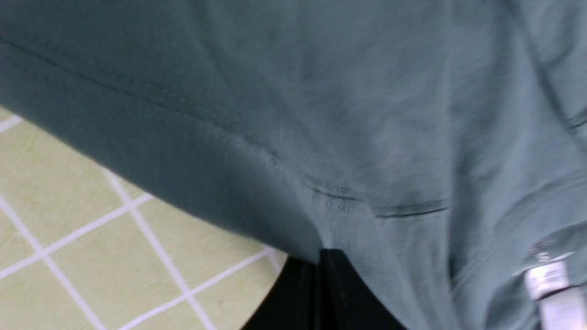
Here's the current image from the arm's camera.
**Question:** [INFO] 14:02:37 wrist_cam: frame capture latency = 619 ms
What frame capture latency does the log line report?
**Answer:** The log line reports a frame capture latency of 619 ms.

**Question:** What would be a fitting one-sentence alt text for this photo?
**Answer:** A black gripper reaches a dark blue-grey piece of clothing lying on a pale yellow surface with a grid of light lines.

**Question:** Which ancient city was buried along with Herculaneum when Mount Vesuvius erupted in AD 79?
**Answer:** Pompeii

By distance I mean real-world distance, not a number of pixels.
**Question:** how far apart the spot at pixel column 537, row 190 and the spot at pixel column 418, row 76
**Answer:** Roughly 0.085 metres.

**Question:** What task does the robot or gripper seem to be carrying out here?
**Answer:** Handling a piece of clothing

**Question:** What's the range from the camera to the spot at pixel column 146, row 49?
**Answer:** Roughly 0.143 metres.

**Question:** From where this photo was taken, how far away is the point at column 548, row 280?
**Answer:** Roughly 0.214 metres.

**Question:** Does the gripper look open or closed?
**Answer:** Closed, or nearly so

